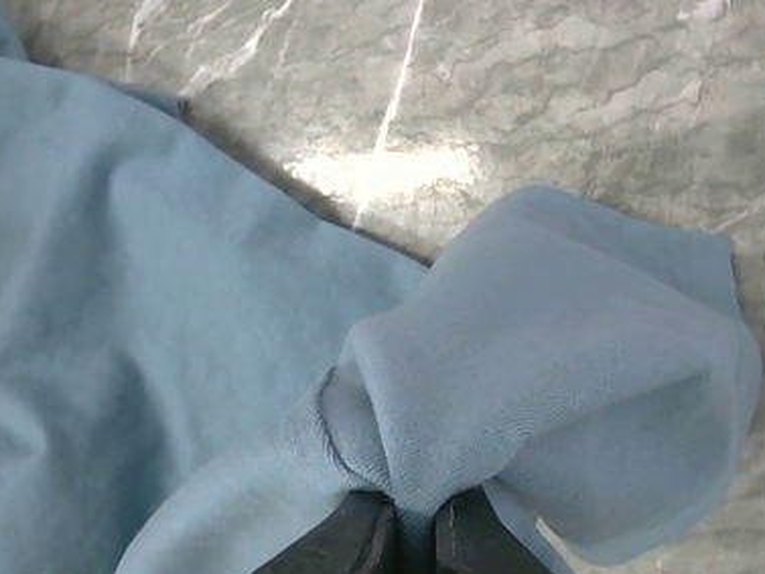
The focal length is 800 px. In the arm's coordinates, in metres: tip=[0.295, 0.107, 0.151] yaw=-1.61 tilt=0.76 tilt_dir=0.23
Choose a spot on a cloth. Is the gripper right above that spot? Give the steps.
Cloth: at (108, 372)
Spot straight below the gripper: (541, 365)
Offset right in the picture ≈ -0.159 m
Offset up in the picture ≈ -0.004 m
Picture right, in the arm's axes = (cos(yaw), sin(yaw)) = (cos(-1.61), sin(-1.61)) = (-0.039, -0.999)
Picture up, in the arm's axes = (-sin(yaw), cos(yaw)) = (0.999, -0.039)
Move = offset right × picture right + offset up × picture up = -0.159 × (-0.039, -0.999) + (-0.004) × (0.999, -0.039) = (0.002, 0.159) m
Goal = tip + move = (0.295, 0.107) + (0.002, 0.159) = (0.297, 0.266) m
Length of the move = √(0.002² + 0.159²) = 0.159 m
Lined up (within 0.02 m)? 0.159 ≥ 0.02, so no
